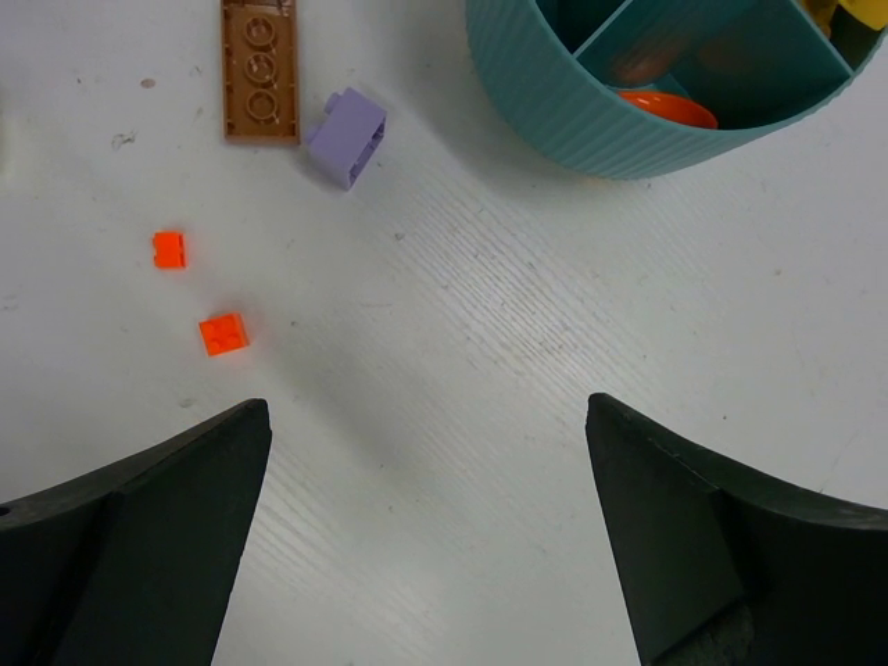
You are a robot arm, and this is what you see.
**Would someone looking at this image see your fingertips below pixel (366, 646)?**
No

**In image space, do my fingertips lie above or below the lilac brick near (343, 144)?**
Below

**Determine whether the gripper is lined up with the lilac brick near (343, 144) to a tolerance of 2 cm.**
No

